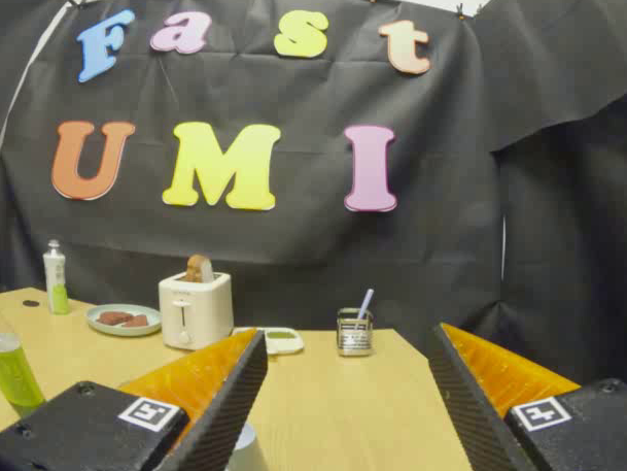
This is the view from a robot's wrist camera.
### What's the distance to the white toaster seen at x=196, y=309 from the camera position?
62.4 cm.

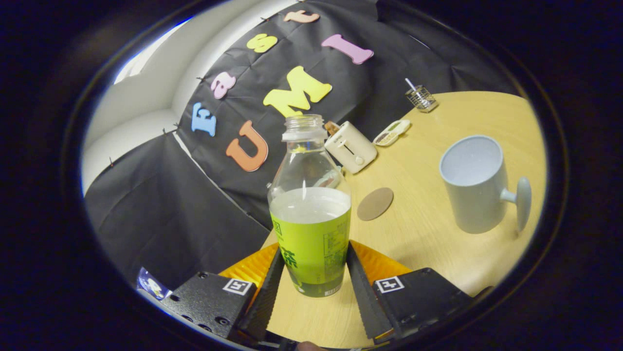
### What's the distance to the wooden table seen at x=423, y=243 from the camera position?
16.1 cm.

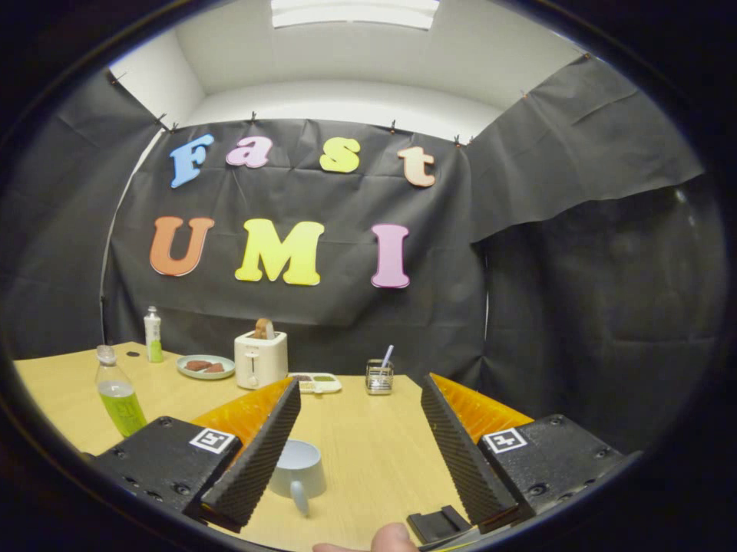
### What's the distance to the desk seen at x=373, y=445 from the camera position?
34.8 cm.

